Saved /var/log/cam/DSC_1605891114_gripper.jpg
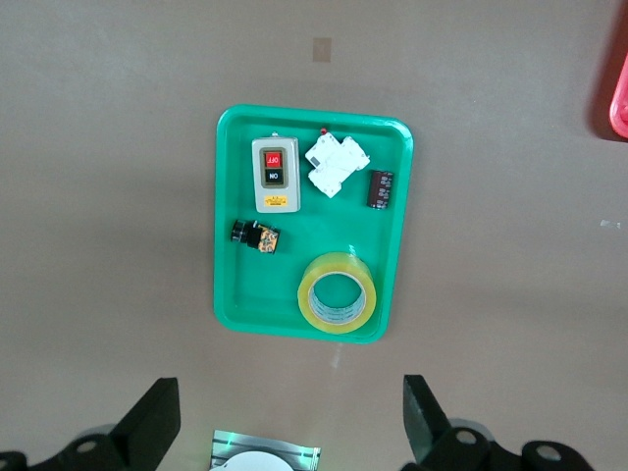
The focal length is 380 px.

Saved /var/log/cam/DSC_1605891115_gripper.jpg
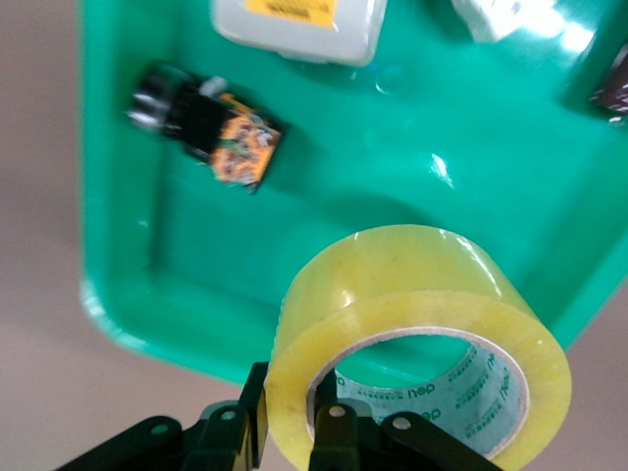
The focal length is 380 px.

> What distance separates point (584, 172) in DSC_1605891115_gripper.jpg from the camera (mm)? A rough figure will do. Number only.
183
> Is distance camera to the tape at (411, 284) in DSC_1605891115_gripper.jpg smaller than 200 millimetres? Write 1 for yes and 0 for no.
1
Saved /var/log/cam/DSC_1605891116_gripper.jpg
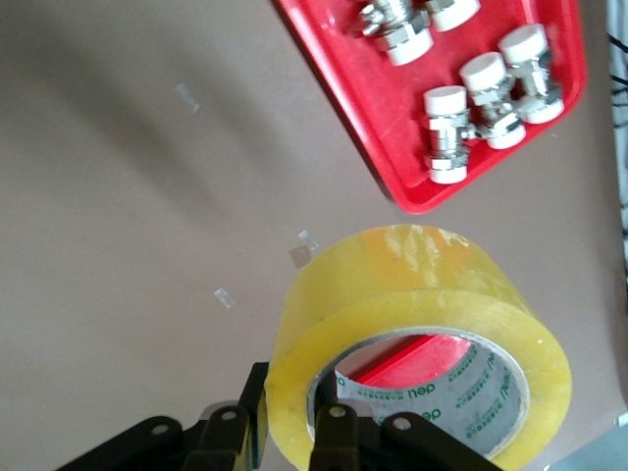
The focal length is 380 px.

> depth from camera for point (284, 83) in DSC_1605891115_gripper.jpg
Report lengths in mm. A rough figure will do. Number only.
183
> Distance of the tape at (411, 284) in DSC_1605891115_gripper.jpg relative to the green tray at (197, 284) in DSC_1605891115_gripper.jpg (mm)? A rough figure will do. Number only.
168
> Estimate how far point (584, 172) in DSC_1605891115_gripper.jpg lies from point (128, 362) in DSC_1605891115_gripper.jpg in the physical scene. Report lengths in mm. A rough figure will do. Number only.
320
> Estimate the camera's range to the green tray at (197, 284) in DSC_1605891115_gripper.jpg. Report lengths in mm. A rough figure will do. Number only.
247
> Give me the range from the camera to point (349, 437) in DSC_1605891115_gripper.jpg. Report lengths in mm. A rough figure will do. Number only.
103
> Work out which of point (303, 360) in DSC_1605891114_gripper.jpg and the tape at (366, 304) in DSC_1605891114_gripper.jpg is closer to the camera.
tape at (366, 304) in DSC_1605891114_gripper.jpg
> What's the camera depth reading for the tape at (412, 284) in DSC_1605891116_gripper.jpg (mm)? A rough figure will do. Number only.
117
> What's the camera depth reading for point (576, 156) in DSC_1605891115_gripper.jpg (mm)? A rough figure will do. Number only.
180
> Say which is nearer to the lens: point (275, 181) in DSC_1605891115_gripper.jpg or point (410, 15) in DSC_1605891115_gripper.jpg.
point (410, 15) in DSC_1605891115_gripper.jpg
